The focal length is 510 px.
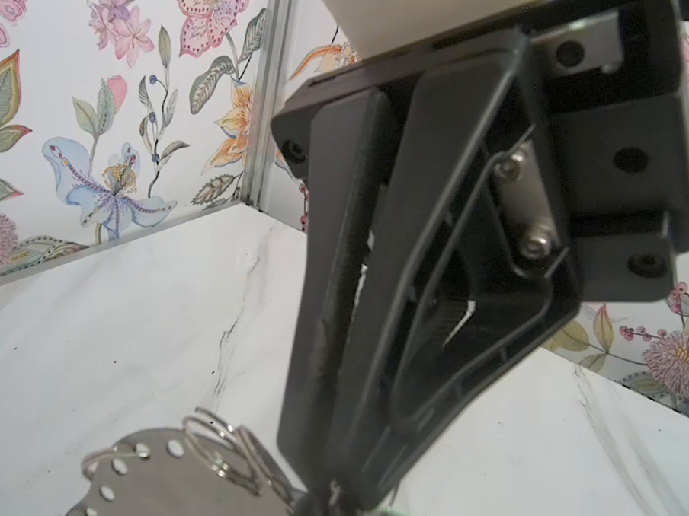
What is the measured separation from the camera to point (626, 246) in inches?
4.77

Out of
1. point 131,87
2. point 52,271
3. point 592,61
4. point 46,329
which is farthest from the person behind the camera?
point 131,87

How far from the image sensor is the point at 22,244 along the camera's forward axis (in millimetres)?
591

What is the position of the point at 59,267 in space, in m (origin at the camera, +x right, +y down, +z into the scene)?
(-0.338, 0.009, 0.595)

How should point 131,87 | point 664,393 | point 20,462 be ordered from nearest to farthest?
point 20,462 → point 131,87 → point 664,393

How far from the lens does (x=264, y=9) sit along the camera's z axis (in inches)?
31.73

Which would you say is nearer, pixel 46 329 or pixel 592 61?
pixel 592 61

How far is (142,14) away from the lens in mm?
615

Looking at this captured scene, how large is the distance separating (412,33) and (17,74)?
1.758 feet

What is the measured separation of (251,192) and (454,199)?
2.847ft

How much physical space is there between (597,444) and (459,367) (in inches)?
20.79

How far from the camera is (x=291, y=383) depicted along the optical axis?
0.094 metres

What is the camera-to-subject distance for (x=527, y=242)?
4.70 inches

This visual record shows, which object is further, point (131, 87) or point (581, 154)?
point (131, 87)

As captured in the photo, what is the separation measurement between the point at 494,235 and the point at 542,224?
0.011 meters

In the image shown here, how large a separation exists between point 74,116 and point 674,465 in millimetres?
753

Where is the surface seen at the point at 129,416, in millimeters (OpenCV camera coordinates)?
(-185, 125, 436)

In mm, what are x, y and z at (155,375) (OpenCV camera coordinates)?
(-180, 103, 485)

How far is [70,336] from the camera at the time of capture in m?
0.500

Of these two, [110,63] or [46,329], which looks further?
[110,63]

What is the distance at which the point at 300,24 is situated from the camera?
0.821 meters

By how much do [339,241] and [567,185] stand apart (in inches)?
2.41

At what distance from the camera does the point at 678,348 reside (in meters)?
0.695
